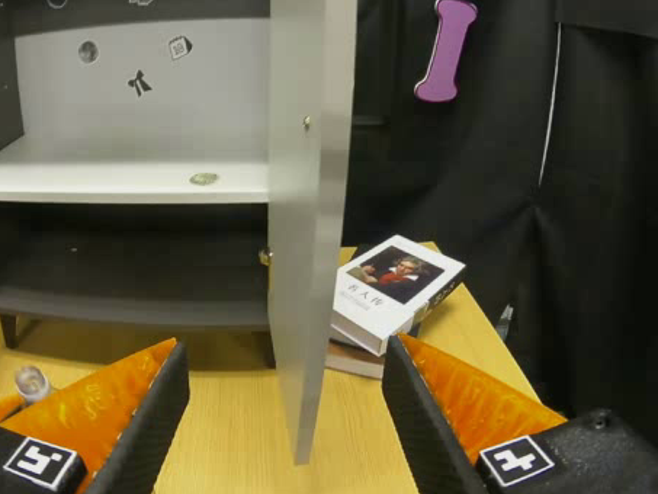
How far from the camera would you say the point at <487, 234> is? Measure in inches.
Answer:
About 48.9 in
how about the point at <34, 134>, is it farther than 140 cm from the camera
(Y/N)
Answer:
N
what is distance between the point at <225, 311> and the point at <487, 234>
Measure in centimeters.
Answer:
About 92.1 cm
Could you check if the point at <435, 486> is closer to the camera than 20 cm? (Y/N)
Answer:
Y
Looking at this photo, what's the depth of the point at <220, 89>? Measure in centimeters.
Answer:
About 59.1 cm
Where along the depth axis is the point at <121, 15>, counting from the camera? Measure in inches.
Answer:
About 19.7 in
